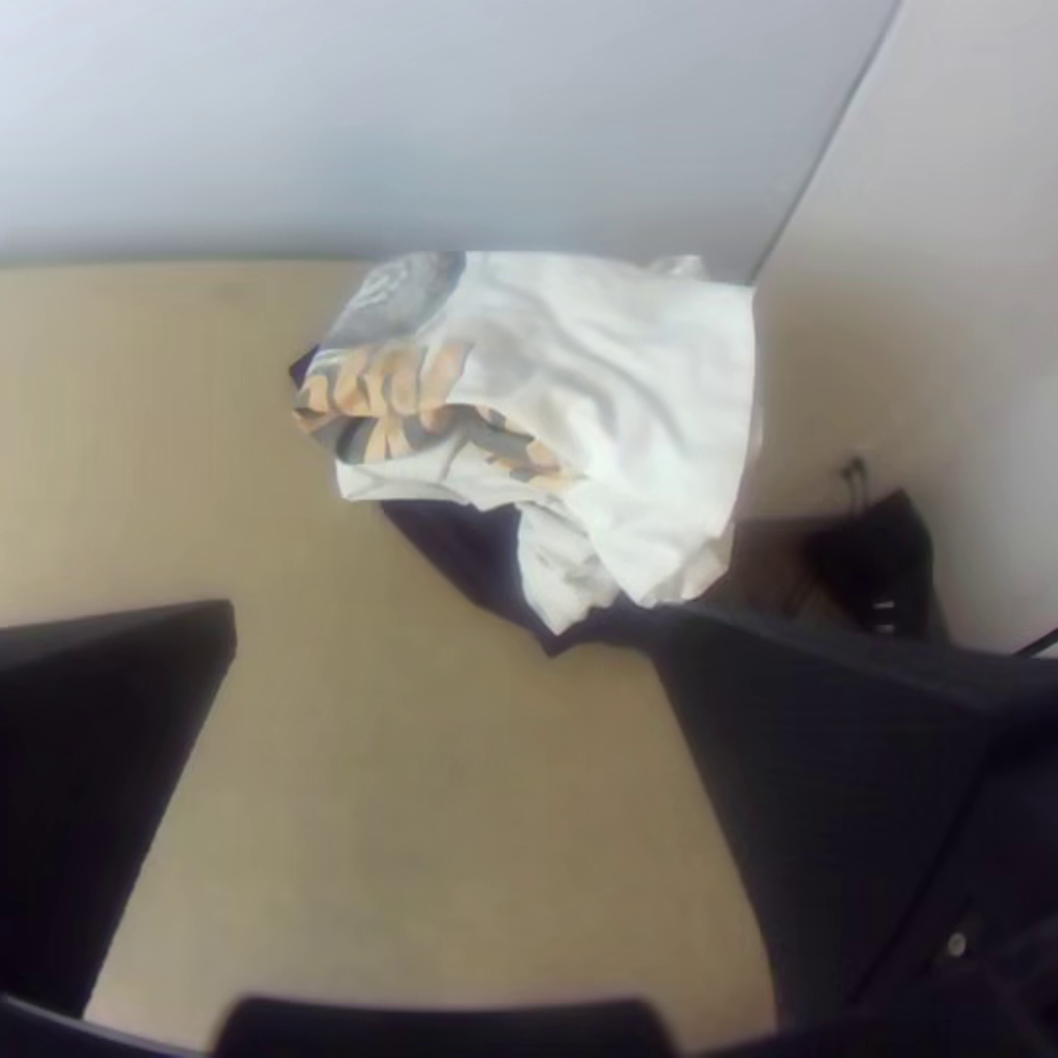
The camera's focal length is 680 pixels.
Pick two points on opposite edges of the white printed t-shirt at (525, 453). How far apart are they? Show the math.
Real size ≈ 20.6 cm
Edges: (521, 587), (532, 254)
Size in the image = √((532 − 521)² + (587 − 254)²) = 333 px
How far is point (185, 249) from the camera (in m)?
0.648
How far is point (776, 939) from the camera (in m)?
0.064
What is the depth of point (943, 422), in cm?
116.4
